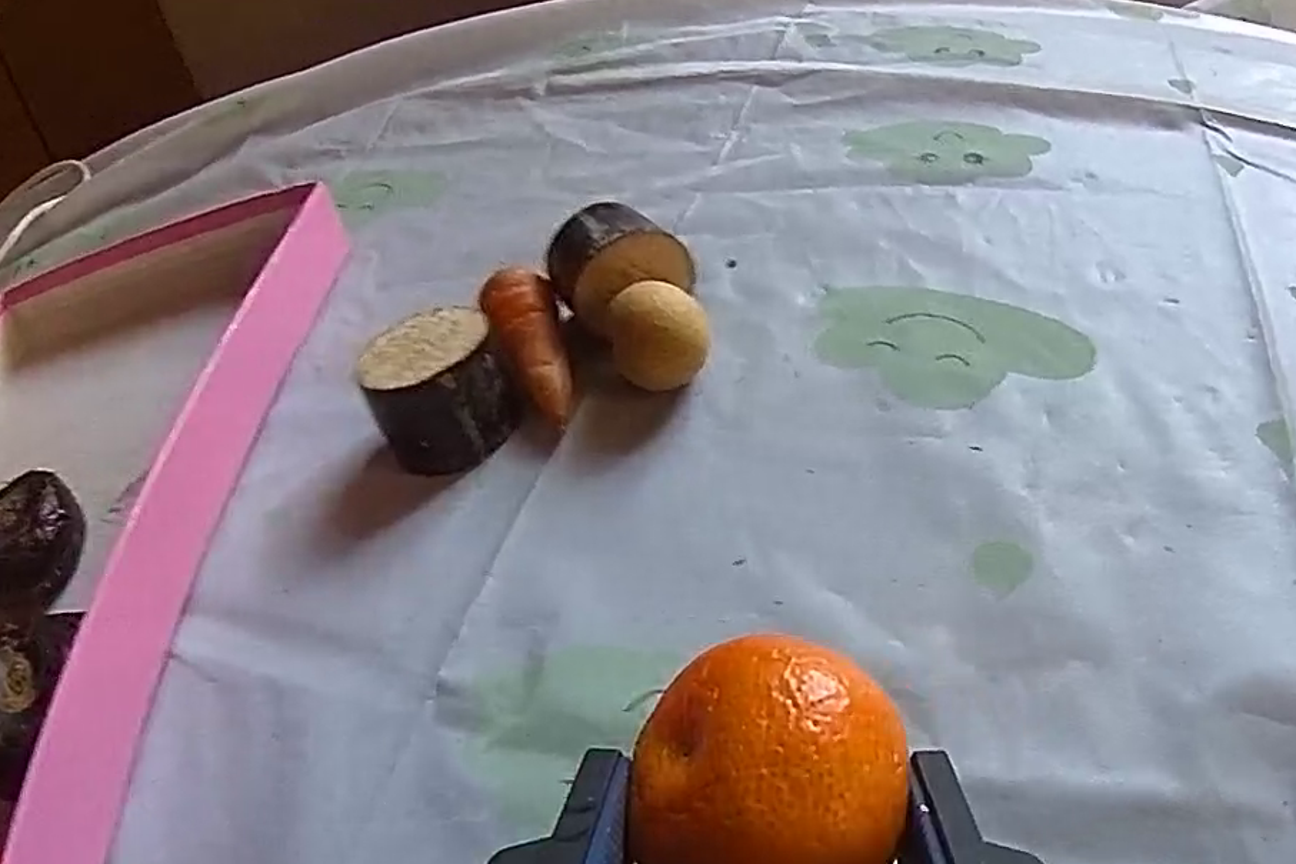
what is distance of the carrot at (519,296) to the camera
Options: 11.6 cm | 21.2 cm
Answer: 21.2 cm
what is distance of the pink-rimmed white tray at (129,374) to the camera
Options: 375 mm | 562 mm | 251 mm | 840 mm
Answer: 251 mm
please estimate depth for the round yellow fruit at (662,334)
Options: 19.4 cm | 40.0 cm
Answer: 19.4 cm
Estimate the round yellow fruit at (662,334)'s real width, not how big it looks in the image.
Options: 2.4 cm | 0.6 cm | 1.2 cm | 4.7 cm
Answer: 2.4 cm
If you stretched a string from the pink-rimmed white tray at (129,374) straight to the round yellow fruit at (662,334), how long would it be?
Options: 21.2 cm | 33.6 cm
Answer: 21.2 cm
